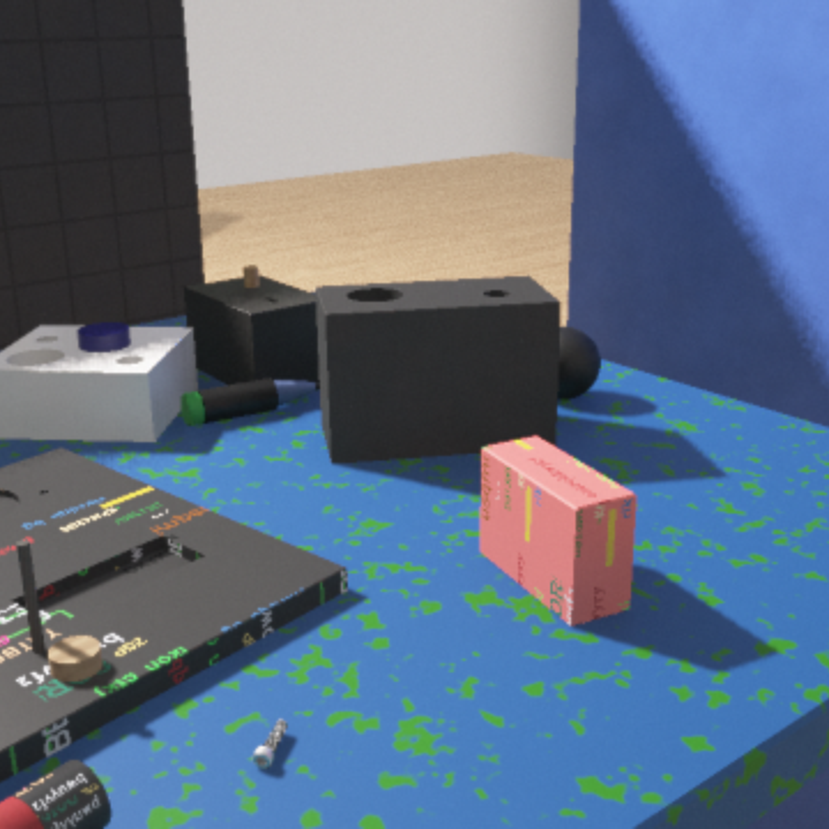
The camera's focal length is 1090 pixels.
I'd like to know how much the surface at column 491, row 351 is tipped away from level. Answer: About 90°
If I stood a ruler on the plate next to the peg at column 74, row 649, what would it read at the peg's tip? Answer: About 0.7 cm
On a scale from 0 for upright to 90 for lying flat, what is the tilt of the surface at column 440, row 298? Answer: About 89°
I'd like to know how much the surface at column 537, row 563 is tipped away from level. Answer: About 90°
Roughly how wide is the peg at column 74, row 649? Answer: About 1.7 cm
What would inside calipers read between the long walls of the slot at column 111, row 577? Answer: About 2.9 cm
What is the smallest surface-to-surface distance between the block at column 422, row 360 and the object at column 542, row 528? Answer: About 10.1 cm
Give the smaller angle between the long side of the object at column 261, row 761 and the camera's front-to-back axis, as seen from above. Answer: About 13°
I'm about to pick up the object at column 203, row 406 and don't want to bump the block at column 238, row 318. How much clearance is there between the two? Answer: About 1.1 cm
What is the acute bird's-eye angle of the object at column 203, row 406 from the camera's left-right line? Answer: About 30°
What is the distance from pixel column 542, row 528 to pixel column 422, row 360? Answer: About 15.6 cm
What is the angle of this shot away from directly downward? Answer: About 70°
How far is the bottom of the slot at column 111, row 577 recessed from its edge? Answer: About 0.6 cm
